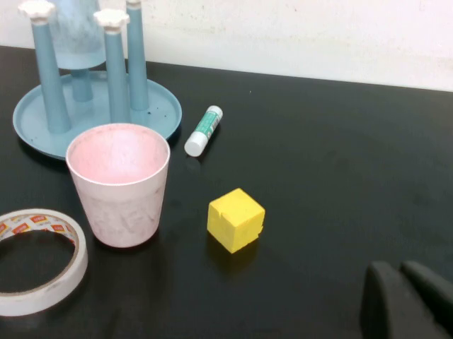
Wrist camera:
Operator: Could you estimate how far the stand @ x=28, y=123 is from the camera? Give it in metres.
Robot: 0.452 m
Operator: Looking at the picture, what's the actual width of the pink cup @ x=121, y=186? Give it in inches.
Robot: 2.7 in
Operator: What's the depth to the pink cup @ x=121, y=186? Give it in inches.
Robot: 11.9 in
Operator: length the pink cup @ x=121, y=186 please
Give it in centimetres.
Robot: 10.1 cm
